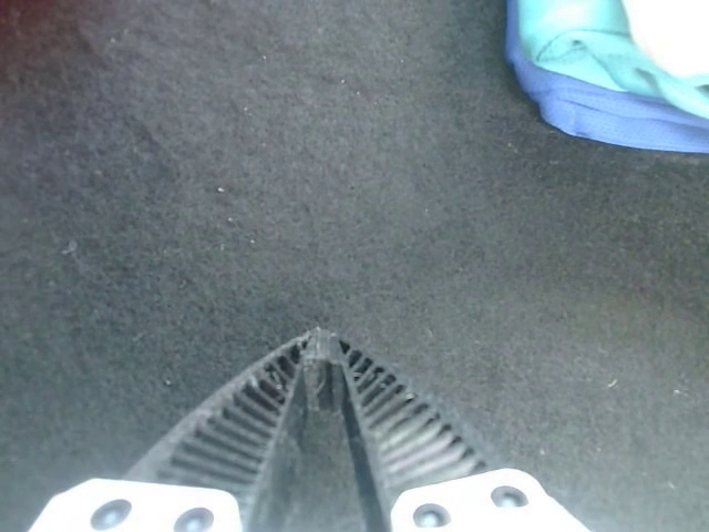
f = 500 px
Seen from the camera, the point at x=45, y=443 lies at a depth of 13.3cm.
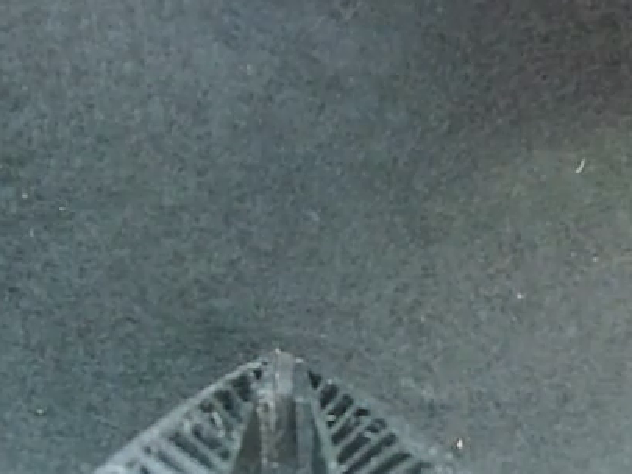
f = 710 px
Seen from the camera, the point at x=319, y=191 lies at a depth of 15.2cm.
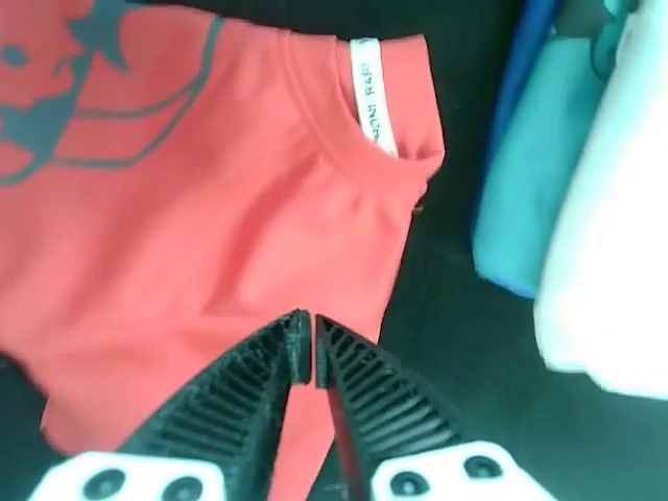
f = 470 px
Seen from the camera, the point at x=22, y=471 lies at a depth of 21.6cm.
